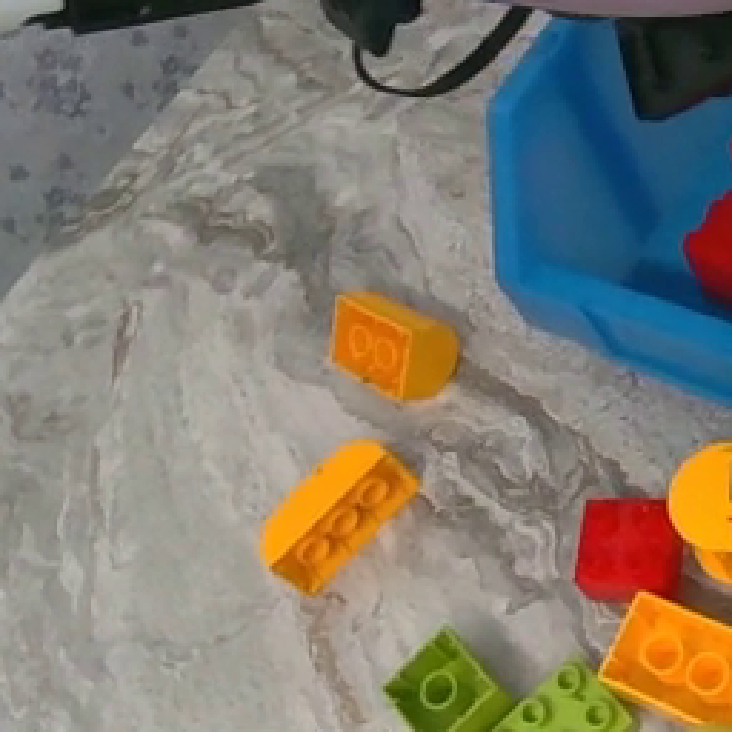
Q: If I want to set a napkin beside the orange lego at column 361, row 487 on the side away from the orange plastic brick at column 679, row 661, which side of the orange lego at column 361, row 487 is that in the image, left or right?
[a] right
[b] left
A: b
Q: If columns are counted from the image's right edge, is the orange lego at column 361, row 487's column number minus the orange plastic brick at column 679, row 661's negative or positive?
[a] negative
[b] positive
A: b
